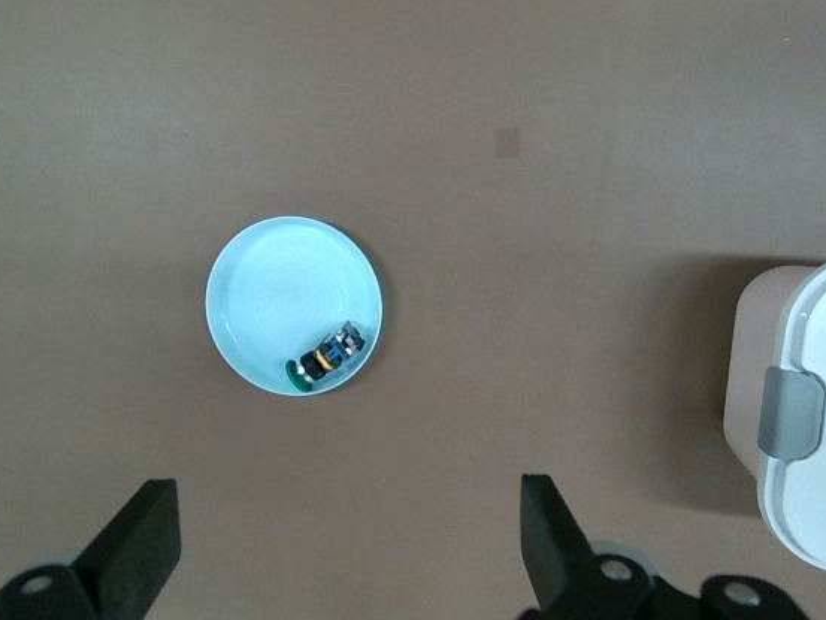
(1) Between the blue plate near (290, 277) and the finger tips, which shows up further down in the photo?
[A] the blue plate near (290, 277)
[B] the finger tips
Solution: B
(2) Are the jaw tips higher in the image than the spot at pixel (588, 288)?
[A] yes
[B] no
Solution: B
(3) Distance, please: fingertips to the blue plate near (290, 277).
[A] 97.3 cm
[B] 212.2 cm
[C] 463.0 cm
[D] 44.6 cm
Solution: D
